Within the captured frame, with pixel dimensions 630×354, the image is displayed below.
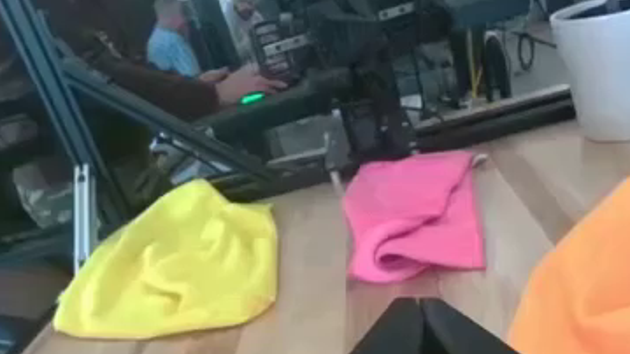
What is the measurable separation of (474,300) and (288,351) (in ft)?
0.468

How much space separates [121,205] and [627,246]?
25.31 inches

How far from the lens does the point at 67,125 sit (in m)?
0.756

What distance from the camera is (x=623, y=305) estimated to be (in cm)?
31.6

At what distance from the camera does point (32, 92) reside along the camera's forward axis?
2.590 feet

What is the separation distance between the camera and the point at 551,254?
364 mm

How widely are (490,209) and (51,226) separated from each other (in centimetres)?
63.6

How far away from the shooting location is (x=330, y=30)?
57.6 centimetres

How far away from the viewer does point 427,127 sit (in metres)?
0.788

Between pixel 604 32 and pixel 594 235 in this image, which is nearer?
pixel 594 235

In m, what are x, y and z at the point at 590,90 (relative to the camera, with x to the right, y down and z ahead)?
(0.296, -0.093, 0.598)

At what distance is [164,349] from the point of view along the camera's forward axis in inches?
18.68

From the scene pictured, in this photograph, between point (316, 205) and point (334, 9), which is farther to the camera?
point (316, 205)

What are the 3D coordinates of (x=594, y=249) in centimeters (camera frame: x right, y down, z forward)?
(17.9, 4.6, 35.1)

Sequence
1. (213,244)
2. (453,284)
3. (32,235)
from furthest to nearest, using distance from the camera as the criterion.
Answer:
(32,235) → (213,244) → (453,284)

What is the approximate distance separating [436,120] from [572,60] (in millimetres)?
238

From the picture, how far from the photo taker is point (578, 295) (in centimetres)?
32.9

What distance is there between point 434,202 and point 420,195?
0.095ft

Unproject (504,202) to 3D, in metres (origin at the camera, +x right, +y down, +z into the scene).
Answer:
(0.186, 0.025, 0.547)

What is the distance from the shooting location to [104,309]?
22.15 inches

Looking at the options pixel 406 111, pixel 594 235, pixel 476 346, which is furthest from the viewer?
pixel 406 111

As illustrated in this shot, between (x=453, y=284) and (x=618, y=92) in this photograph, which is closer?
(x=453, y=284)

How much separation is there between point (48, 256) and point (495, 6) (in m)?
0.949
